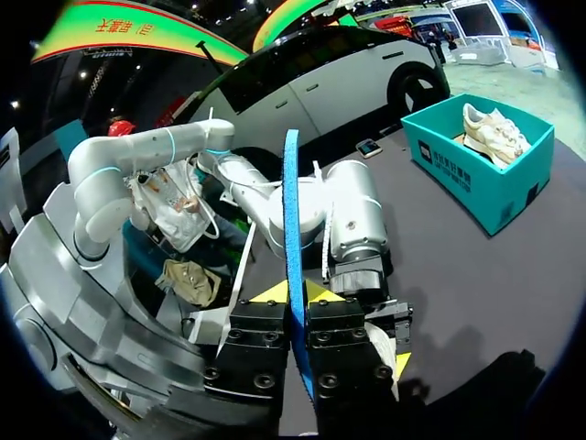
I want to know how far the insole near 293,230 is from the camera. Measure in centimetres. Answer: 9.6
Depth to the surface at 353,193, please. Measure in centimetres. Answer: 31.6
Camera distance of the surface at 372,307 in centimetres? Answer: 22.5
Guess how far the surface at 185,62 is from the lens. Measure in centimetres. Answer: 349.5
Now find how far the surface at 152,148 is from the insole near 293,230. Measure in centimetres. Answer: 42.1
